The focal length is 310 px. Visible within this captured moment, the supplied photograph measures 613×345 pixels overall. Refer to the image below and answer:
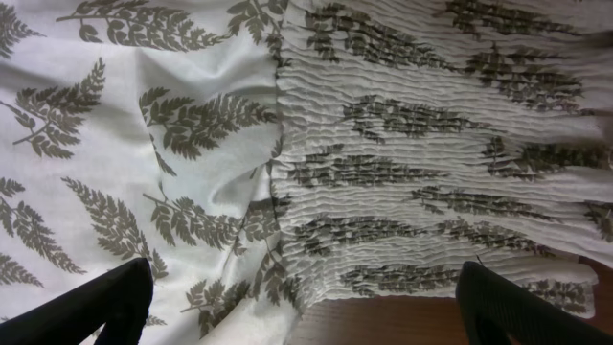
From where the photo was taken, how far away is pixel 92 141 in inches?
8.03

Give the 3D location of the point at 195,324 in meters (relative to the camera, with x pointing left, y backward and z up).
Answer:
(0.085, -0.243, -0.120)

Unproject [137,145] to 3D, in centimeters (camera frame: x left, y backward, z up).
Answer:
(10.6, -19.8, 1.7)

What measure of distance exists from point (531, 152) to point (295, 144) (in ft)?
0.439

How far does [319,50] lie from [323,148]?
0.054 meters

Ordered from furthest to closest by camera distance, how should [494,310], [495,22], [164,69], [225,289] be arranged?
[225,289] → [164,69] → [495,22] → [494,310]

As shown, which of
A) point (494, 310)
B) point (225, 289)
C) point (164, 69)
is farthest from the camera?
point (225, 289)

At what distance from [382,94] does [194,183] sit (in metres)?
0.116

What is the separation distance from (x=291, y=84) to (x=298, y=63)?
12 millimetres

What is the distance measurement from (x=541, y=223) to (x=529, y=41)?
0.100 meters

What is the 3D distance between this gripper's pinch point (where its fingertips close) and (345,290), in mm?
132

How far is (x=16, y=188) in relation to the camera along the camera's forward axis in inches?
8.81

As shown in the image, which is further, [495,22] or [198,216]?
[198,216]

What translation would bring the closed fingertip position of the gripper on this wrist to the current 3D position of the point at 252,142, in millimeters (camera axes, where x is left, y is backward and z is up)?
(26, -67, 50)

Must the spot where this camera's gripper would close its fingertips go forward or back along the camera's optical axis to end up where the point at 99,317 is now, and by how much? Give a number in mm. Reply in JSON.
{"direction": "back", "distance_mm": 22}

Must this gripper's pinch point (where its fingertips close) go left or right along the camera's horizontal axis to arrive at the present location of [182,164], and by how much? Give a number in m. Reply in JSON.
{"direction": "left", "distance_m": 0.066}

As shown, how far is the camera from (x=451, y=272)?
201 mm

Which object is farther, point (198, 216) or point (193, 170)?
point (198, 216)

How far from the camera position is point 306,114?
17.3 centimetres

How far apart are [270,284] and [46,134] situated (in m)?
0.180

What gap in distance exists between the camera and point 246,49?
0.563ft

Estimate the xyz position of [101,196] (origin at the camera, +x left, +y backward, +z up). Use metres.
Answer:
(0.143, -0.218, -0.018)

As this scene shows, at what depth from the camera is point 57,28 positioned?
0.587ft

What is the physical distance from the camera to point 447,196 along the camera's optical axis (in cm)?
18.8

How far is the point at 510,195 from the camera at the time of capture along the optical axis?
178 millimetres

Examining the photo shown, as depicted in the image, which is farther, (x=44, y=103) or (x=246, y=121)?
(x=44, y=103)

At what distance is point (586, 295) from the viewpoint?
191mm
